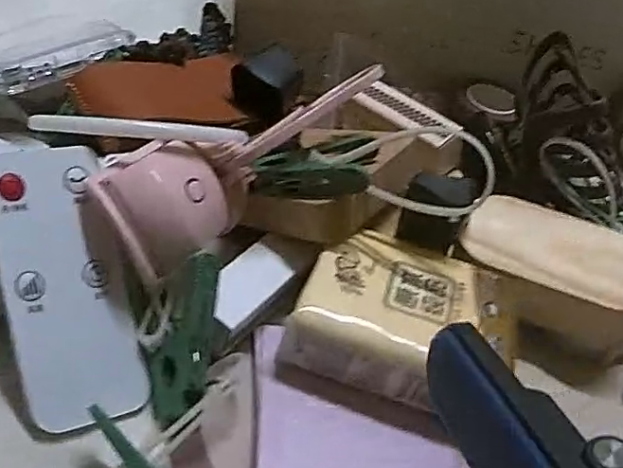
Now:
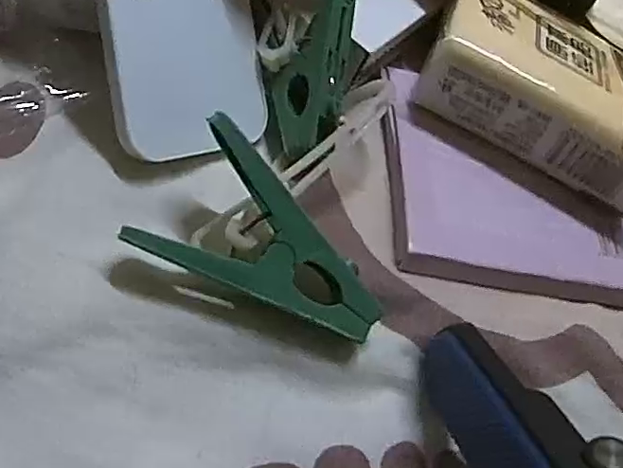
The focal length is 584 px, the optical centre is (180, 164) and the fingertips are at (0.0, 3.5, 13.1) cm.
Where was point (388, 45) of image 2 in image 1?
[254, 313]
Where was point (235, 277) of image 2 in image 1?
out of view
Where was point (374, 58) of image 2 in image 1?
[239, 328]
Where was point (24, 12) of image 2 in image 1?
out of view
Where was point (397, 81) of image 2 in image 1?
[266, 340]
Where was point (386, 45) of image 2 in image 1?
[252, 314]
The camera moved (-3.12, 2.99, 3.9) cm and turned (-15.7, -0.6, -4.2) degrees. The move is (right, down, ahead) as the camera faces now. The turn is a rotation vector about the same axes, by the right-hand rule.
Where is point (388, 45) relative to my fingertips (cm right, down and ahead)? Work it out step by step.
Same point in image 1: (254, 313)
Lens distortion: too large to triangulate
Depth ≈ 14.2 cm
Right of the camera ≈ 5.4 cm
Down from the camera ≈ -3.1 cm
From the fingertips = (right, down, depth) - fingertips = (5.4, -3.1, 14.2) - (0.0, 3.5, 13.1) = (5.4, -6.6, 1.1) cm
Would closing now pinch that exact spot? no
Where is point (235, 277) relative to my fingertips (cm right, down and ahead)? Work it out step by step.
Same point in image 1: out of view, so can't triangulate
Depth ≈ 10.3 cm
Right of the camera = (x - centre x) × depth / focal length = (235 - 180) × 10.3 / 584 = 1.0 cm
Down from the camera = (y - centre y) × depth / focal length = (277 - 164) × 10.3 / 584 = 2.0 cm
From the fingertips = (right, down, depth) - fingertips = (1.0, 2.0, 10.3) - (0.0, 3.5, 13.1) = (1.0, -1.5, -2.8) cm
Would closing now pinch that exact spot? no
